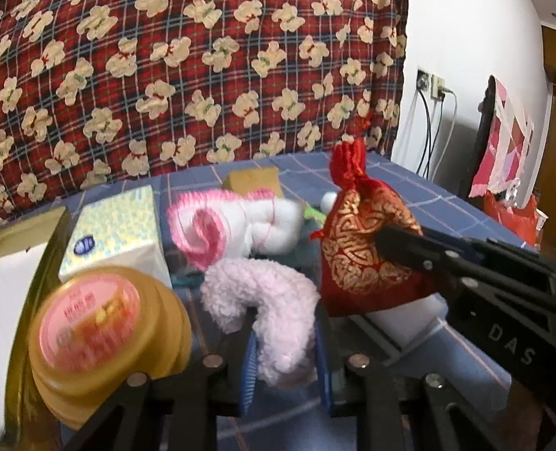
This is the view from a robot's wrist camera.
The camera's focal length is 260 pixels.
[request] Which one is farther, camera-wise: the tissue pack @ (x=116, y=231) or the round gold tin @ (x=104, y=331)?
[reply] the tissue pack
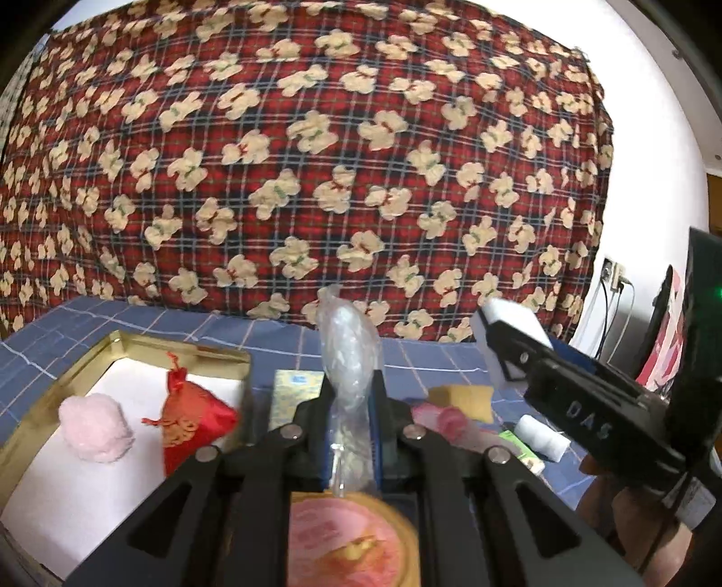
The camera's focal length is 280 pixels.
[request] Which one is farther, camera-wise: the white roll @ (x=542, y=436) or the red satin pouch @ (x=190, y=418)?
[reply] the white roll
